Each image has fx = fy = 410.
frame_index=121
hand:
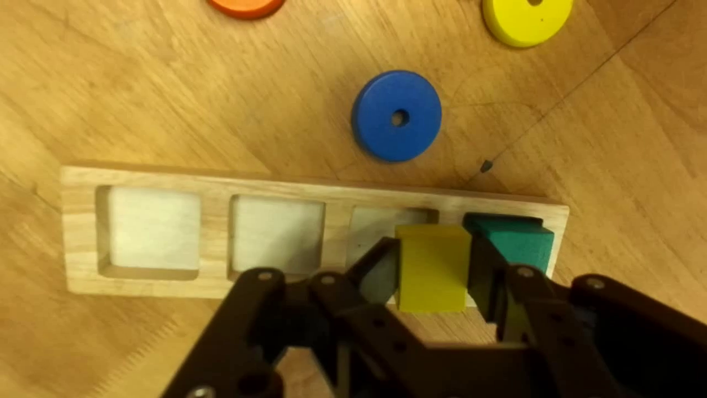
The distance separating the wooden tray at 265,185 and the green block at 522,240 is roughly 4.4 in.
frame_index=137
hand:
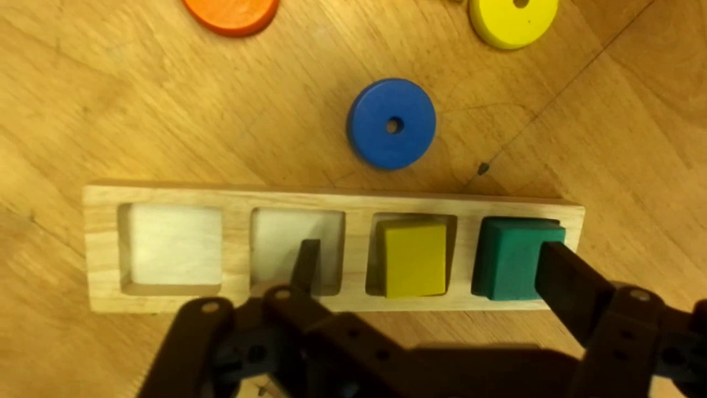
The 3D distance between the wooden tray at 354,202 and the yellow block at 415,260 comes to 1.4 in.
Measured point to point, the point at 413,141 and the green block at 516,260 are 2.7 in apart.
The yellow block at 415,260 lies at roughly 6.7 in from the camera.
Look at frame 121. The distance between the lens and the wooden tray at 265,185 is 6.5 in.
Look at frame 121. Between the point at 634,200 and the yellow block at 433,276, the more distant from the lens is the point at 634,200.
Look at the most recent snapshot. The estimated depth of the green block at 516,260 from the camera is 6.9 in.
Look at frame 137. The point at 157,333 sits 7.2 in from the camera.
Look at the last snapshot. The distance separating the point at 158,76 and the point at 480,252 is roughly 6.1 in.
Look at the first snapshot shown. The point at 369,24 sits 6.6 in from the camera.
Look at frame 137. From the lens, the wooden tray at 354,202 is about 6.7 in away.
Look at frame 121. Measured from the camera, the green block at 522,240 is 6.9 in away.
